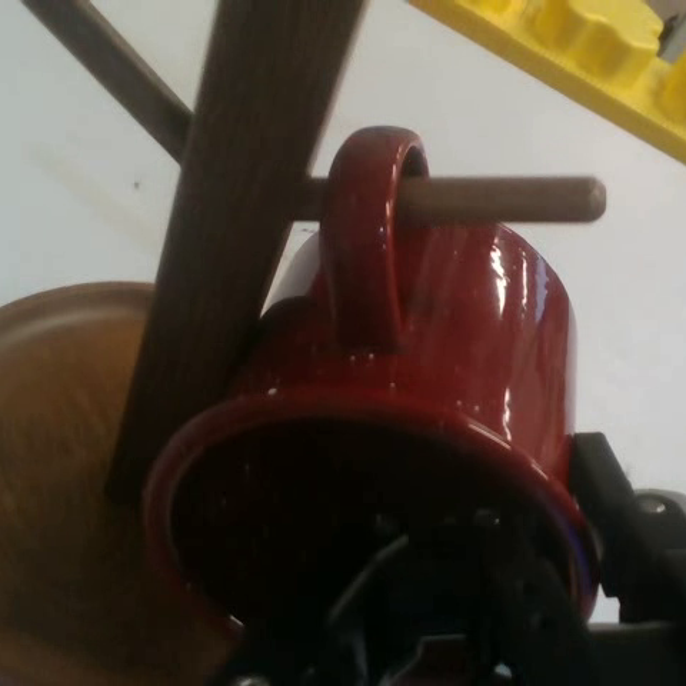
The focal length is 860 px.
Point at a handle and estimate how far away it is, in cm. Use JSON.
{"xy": [368, 236], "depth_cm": 13.6}
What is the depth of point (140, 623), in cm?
23.4
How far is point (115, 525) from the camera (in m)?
0.247
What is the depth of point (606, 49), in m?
0.843
